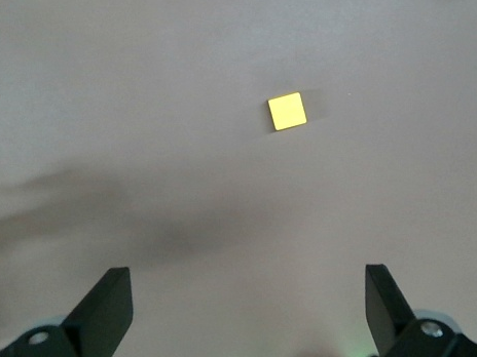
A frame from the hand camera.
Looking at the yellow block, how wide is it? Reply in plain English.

Probably around 5.0 centimetres.

